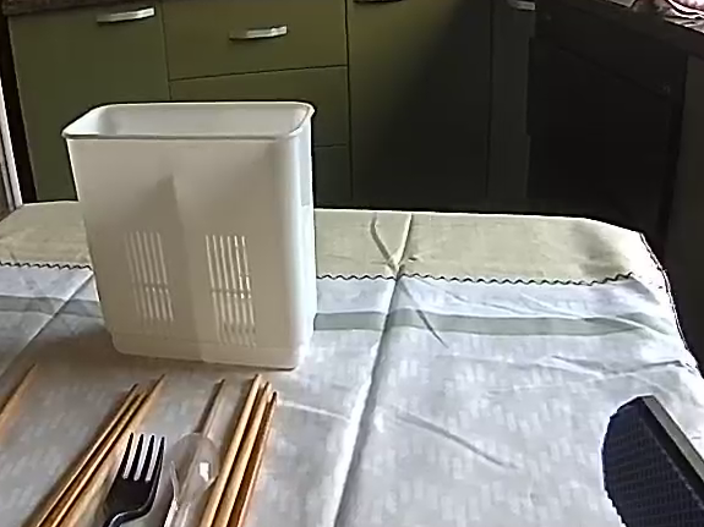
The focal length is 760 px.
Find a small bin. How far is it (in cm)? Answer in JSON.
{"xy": [195, 201], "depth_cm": 43.2}
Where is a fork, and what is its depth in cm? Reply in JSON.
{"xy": [134, 488], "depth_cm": 37.6}
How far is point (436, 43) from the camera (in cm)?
195.7
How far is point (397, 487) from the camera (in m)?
0.370
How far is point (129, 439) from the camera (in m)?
0.411
